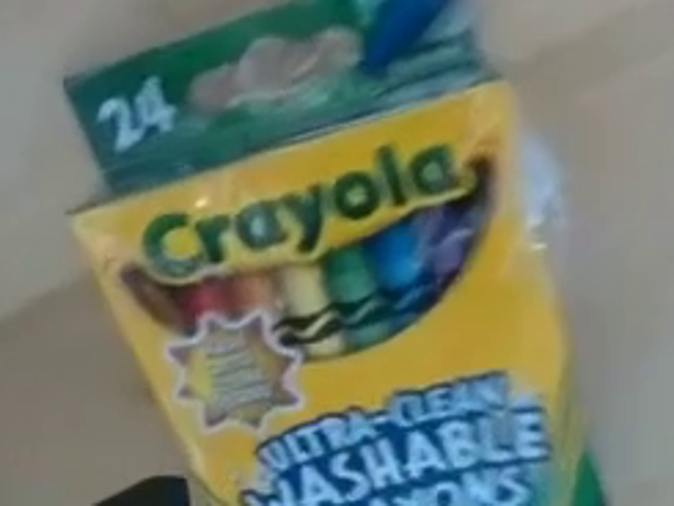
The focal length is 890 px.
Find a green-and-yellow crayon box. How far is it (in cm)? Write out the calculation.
Location: (325, 279)
Opposite edges: (181, 439), (559, 321)
Size in the image = √((559 - 181)² + (439 - 321)²) = 396 px
Real size ≈ 6.7 cm
Distance = focal length · real size / size in the image = 890 · 6.7 / 396 = 15.1 cm
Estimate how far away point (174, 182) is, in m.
0.137
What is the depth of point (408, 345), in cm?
14.6
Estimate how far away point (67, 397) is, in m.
0.182
